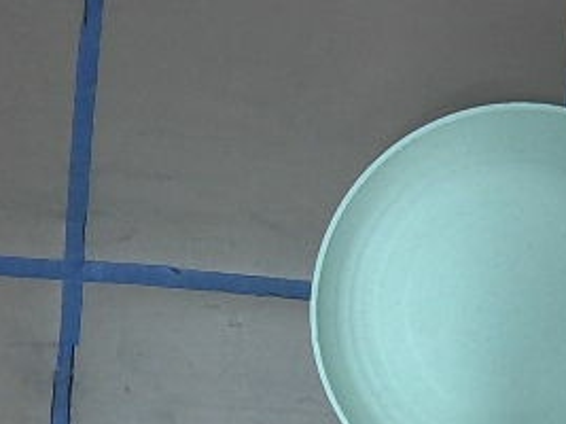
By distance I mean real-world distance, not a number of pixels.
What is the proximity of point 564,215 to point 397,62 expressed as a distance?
0.11 m

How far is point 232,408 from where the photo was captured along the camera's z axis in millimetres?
499

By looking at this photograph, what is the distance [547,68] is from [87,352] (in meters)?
0.27

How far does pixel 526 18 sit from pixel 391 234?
127 millimetres

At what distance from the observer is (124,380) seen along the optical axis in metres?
0.51

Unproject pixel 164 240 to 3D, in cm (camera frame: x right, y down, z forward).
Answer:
(-5.9, 1.5, 50.7)

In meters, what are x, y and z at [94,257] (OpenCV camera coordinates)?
(-0.093, 0.024, 0.512)

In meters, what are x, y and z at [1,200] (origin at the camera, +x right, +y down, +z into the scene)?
(-0.139, -0.005, 0.520)

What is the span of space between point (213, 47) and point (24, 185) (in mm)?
117

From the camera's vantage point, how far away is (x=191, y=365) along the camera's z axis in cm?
50.2

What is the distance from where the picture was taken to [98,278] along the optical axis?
51.1 cm

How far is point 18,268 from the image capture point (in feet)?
1.70

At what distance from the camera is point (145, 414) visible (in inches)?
19.88

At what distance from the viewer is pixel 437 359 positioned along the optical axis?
48.1 centimetres

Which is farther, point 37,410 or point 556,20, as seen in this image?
point 37,410

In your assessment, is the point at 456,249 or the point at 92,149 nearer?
the point at 456,249

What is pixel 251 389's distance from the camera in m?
0.50

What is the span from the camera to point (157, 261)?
0.51 m

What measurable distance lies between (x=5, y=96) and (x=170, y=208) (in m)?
0.10

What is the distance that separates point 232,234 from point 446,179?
0.11m
